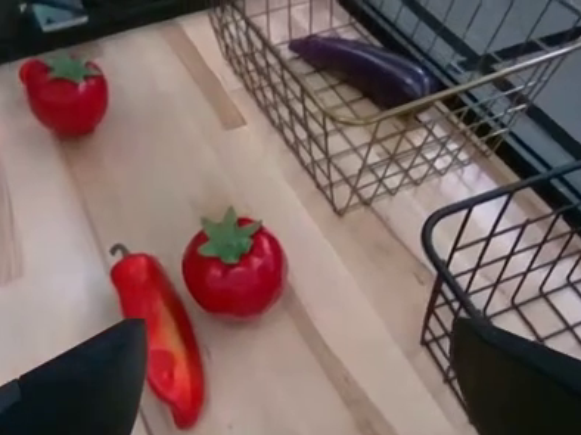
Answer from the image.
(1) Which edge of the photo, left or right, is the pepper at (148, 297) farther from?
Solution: Right
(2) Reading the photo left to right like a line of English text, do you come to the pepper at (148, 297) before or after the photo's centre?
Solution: Before
